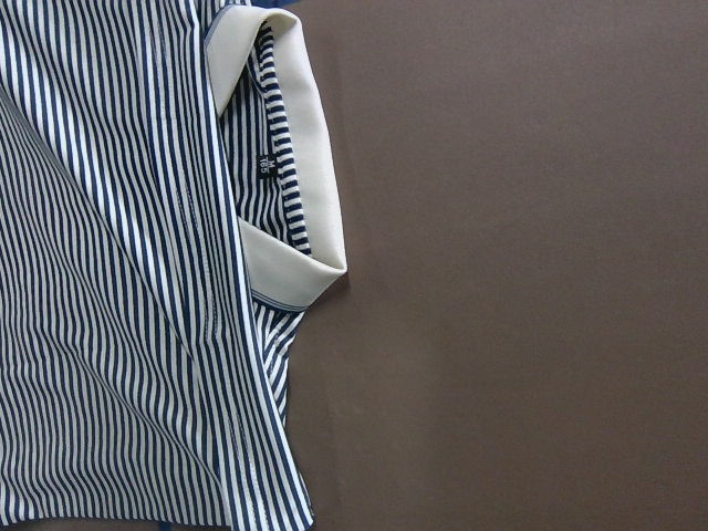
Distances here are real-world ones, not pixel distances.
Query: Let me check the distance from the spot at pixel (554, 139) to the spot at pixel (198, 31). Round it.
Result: Around 22 centimeters
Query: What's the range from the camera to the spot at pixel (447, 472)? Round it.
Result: Around 29 centimeters
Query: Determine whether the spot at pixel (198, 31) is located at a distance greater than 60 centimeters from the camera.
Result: No
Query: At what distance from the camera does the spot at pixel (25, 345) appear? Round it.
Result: Around 36 centimeters
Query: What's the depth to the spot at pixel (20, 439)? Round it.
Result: Around 36 centimeters
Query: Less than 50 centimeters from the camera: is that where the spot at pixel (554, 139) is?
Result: Yes
